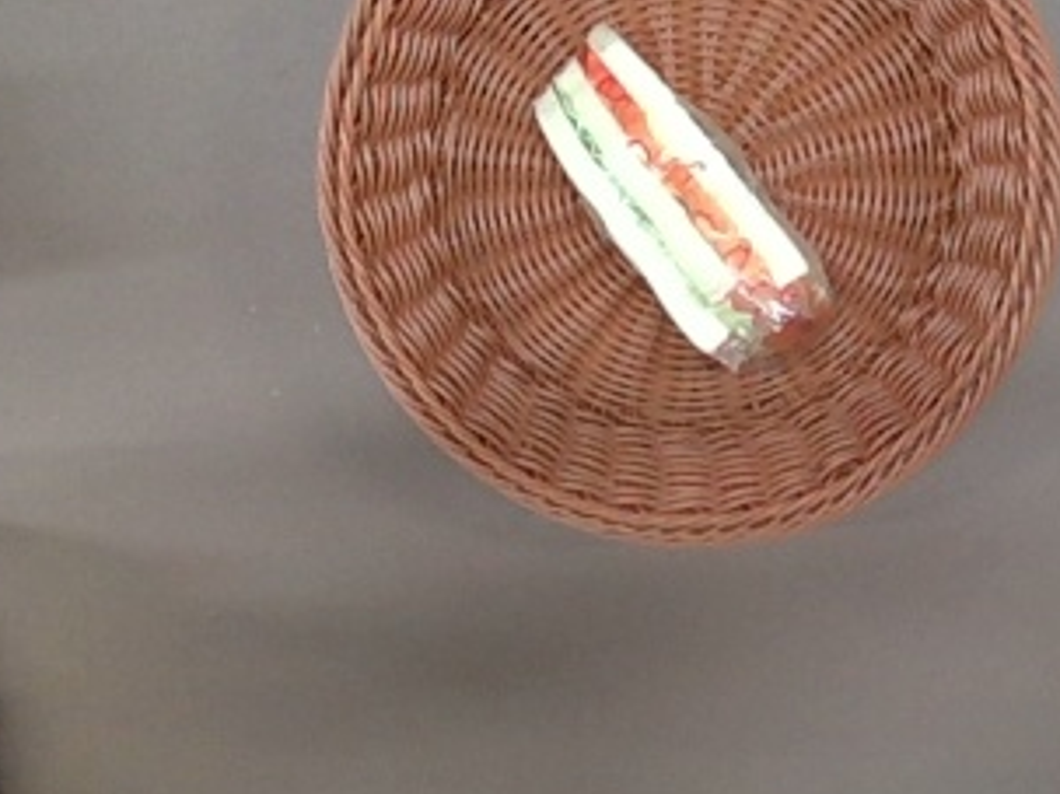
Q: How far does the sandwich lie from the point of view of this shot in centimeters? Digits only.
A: 49.4
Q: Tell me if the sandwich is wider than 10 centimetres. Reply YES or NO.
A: NO
